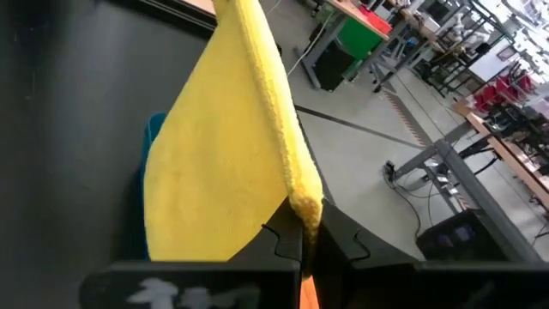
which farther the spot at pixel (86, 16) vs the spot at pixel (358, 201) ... spot at pixel (358, 201)
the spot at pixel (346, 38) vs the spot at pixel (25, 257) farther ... spot at pixel (346, 38)
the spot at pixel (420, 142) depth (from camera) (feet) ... 12.3
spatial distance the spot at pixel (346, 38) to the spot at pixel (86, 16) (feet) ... 9.6
